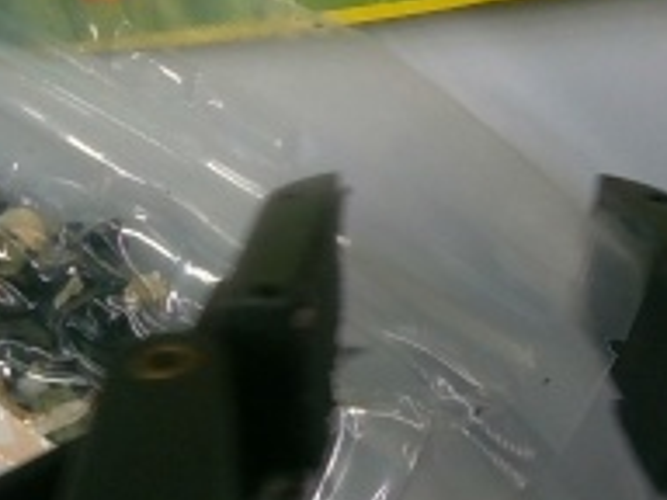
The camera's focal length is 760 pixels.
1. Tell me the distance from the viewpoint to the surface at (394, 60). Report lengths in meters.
About 0.134 meters.
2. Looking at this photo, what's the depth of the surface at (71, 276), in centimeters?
About 10.4 centimeters.
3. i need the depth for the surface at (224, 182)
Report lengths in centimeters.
About 12.3 centimeters.
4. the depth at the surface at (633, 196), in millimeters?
About 89 millimeters.
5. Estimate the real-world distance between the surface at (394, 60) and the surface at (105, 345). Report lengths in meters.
About 0.069 meters.
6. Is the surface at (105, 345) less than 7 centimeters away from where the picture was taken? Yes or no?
No.
